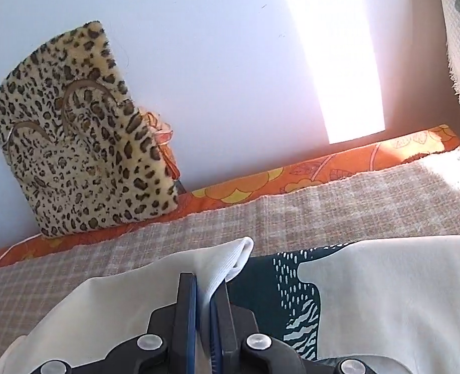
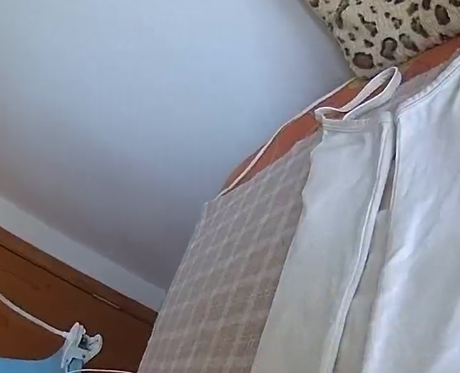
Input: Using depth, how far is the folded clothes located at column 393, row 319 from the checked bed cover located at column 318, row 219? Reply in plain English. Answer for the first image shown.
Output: Measured in 3D, the distance from the folded clothes located at column 393, row 319 to the checked bed cover located at column 318, row 219 is 19.9 cm.
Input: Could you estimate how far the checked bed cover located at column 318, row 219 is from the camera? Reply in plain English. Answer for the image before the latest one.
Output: The checked bed cover located at column 318, row 219 appears at a camera distance of 38.2 cm.
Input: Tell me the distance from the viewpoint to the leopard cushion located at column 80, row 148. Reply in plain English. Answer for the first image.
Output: The z-distance from the camera to the leopard cushion located at column 80, row 148 is 51.3 cm.
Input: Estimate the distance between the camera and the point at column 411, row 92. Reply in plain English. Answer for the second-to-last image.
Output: The z-distance from the camera to the point at column 411, row 92 is 48.9 cm.
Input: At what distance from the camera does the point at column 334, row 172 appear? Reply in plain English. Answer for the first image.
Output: Seen from the camera, the point at column 334, row 172 lies at a depth of 44.7 cm.
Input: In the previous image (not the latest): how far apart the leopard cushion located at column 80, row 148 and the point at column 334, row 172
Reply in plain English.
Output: The distance from the leopard cushion located at column 80, row 148 to the point at column 334, row 172 is 43.7 cm.
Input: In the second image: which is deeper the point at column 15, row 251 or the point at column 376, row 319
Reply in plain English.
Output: Of the point at column 15, row 251 and the point at column 376, row 319, the one with the larger depth is the point at column 15, row 251.
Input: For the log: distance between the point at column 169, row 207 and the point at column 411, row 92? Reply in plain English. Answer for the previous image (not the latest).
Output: The actual distance between the point at column 169, row 207 and the point at column 411, row 92 is close to 49.3 cm.
